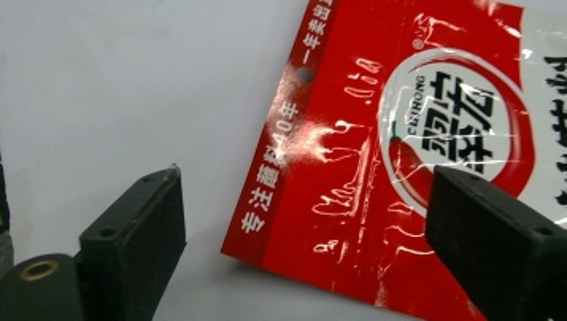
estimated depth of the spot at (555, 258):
0.06 metres
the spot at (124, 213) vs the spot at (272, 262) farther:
The spot at (272, 262)
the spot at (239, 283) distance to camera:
0.12 metres
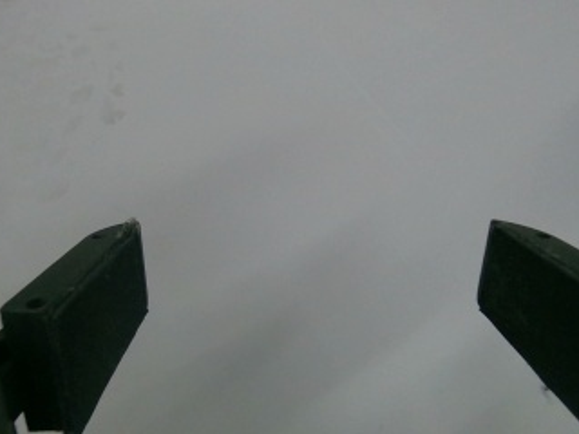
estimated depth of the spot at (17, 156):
0.20 metres
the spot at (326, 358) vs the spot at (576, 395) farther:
The spot at (326, 358)
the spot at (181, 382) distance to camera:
0.14 metres
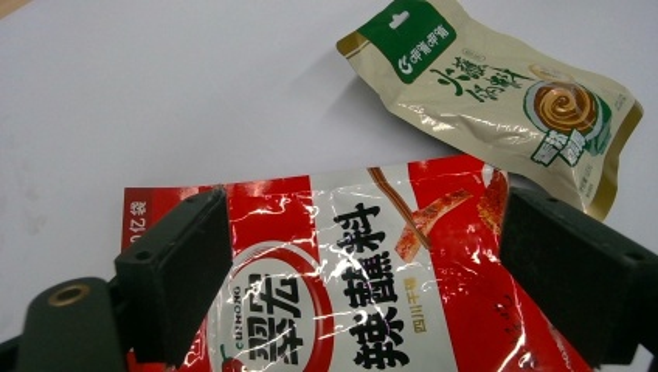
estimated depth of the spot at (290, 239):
0.19 metres
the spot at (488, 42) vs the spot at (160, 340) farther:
The spot at (488, 42)
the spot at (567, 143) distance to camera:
0.18 metres
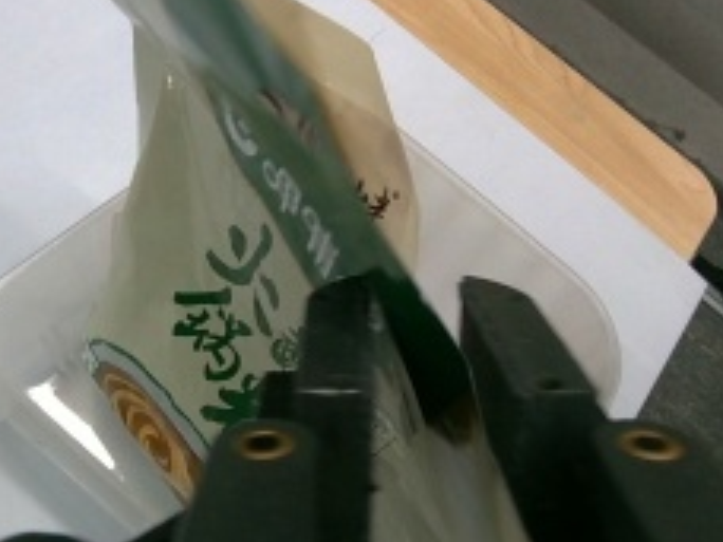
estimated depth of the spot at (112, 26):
0.30 metres
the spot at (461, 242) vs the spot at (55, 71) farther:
The spot at (55, 71)
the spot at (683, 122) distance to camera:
1.39 metres
